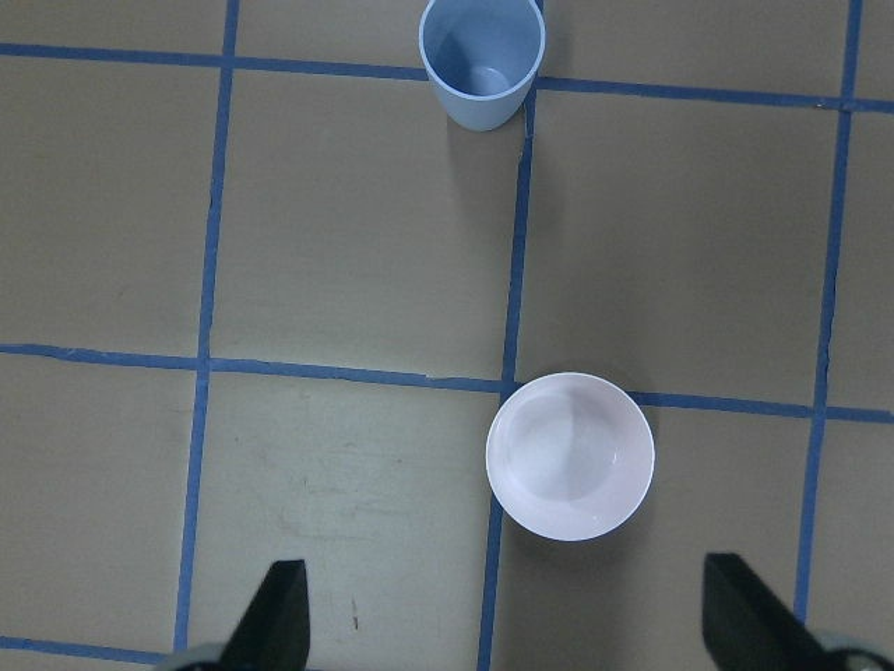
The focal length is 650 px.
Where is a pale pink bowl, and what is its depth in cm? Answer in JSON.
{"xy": [570, 456], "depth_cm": 49.7}
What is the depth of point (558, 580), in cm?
50.0
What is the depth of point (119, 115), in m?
0.510
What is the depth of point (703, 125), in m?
0.496
